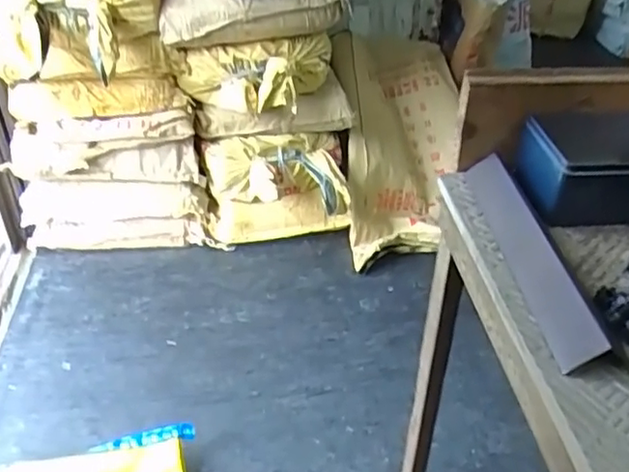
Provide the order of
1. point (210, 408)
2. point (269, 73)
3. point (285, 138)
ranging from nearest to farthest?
point (210, 408) < point (269, 73) < point (285, 138)

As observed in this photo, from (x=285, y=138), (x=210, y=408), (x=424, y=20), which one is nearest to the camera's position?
(x=210, y=408)

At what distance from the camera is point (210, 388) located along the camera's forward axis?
144.3 cm

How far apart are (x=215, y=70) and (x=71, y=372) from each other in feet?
2.69

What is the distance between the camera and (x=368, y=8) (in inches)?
83.44

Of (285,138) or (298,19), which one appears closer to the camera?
(298,19)

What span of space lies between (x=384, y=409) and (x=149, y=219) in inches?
34.09

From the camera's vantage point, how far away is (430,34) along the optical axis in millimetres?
2157

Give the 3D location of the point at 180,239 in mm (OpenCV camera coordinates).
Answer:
(-390, 10, 1855)

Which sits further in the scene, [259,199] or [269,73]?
[259,199]

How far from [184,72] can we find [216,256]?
1.750ft

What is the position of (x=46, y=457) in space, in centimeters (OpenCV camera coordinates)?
(-52.6, 43.5, 127.1)

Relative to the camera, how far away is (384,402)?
4.630 ft

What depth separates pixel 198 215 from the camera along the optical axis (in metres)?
1.83

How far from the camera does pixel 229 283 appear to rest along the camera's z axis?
1.73 m

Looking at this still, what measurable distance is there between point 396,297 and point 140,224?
0.76 metres

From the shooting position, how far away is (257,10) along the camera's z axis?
1.45 m

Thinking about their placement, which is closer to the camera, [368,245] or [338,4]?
[338,4]

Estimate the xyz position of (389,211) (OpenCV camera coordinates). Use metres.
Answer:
(0.238, -0.078, 1.976)

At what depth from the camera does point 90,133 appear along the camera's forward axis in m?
1.64

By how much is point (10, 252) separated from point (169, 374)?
712mm

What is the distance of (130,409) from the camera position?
1400 mm

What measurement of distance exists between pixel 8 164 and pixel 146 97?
0.40 metres
